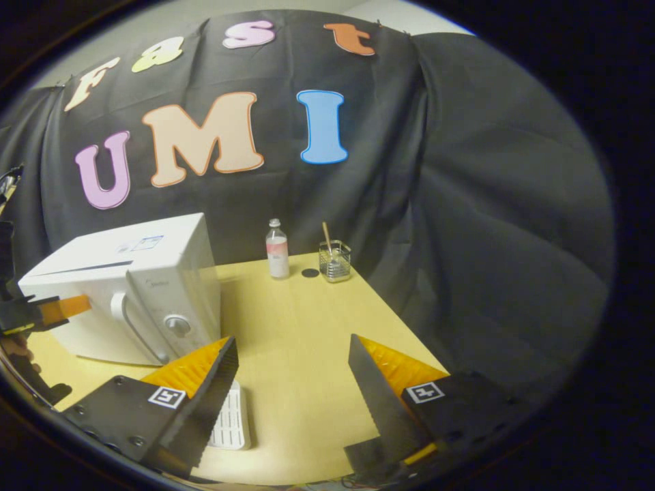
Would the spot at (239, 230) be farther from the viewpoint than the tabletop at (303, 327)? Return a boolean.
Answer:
true
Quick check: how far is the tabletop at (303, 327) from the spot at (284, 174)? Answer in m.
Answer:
0.492m
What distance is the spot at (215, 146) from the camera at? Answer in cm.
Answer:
51.2cm
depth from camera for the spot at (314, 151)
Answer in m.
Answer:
0.618m
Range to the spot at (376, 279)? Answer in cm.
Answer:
92.9cm
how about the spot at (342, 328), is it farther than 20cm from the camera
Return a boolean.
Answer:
true
